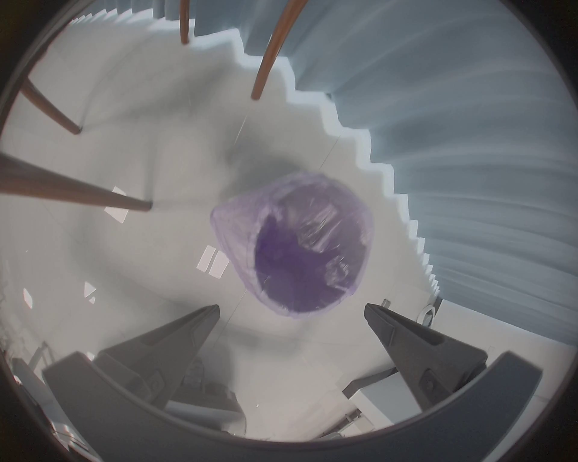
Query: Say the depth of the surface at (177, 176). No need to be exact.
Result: 33 centimeters
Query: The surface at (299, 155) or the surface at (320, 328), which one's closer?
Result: the surface at (299, 155)
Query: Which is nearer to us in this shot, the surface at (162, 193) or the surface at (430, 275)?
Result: the surface at (162, 193)
